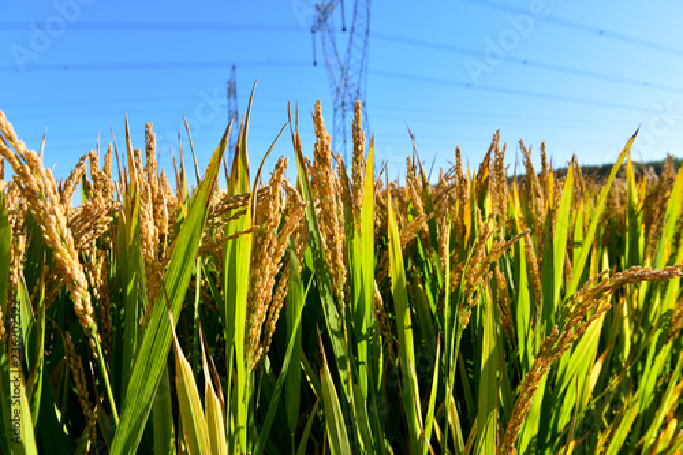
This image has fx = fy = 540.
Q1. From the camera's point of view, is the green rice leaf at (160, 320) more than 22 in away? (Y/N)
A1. N.

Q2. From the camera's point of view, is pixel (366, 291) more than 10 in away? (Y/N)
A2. Y.

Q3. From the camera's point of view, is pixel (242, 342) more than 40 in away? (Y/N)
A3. N.

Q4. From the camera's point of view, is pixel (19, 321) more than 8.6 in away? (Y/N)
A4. Y.

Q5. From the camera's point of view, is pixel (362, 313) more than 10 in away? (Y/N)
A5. Y.

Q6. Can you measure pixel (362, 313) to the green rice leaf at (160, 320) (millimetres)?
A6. 217 mm.

